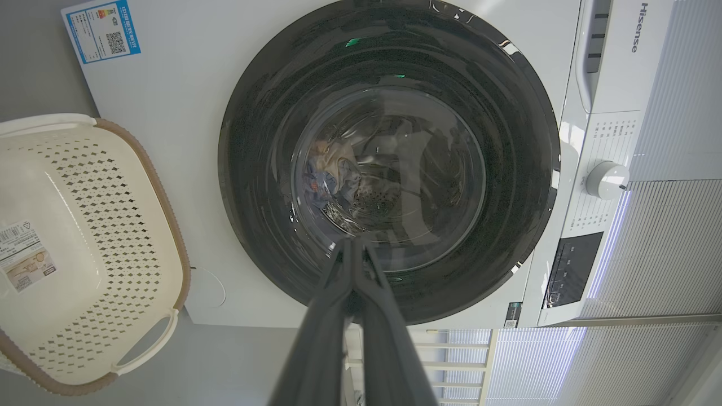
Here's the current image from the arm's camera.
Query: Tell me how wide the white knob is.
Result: Roughly 0.054 m
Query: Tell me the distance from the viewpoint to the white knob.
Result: Roughly 0.352 m
